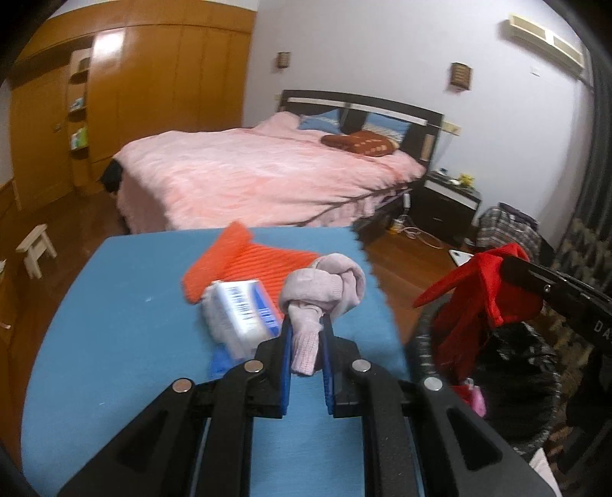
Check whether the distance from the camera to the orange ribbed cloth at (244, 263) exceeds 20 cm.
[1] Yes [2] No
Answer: [1]
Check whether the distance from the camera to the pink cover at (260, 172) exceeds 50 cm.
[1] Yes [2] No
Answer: [1]
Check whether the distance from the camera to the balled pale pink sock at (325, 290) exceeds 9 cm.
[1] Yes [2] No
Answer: [1]
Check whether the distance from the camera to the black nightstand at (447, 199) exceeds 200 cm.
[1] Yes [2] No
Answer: [2]
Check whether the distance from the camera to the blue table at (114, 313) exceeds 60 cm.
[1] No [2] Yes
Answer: [1]
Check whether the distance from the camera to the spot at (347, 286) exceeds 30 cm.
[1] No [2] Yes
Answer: [1]
